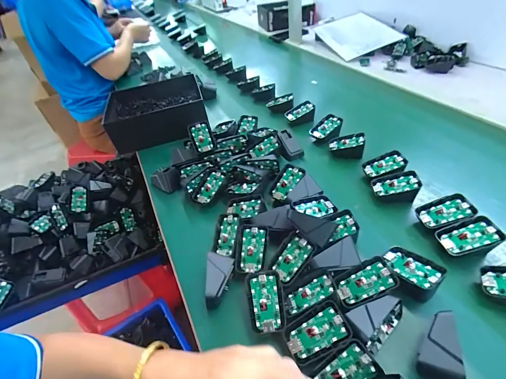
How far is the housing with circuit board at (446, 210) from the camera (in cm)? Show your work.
Opposite edges: (419, 221), (470, 202)
Physical size ≈ 8.2 cm
Size in the image = √((470 − 419)² + (221 − 202)²) = 54 px
Focal length ≈ 280 px
Depth = focal length × physical size / size in the image = 280 × 8.2 / 54 = 42.5 cm
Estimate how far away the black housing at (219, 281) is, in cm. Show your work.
Opposite edges: (216, 252), (212, 309)
Physical size ≈ 7.6 cm
Size in the image = √((216 − 212)² + (309 − 252)²) = 57 px
Depth = focal length × physical size / size in the image = 280 × 7.6 / 57 = 37.3 cm
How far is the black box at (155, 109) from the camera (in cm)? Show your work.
Opposite edges: (103, 126), (203, 100)
Physical size ≈ 27.5 cm
Size in the image = √((203 − 103)² + (126 − 100)²) = 103 px
Depth = focal length × physical size / size in the image = 280 × 27.5 / 103 = 74.8 cm
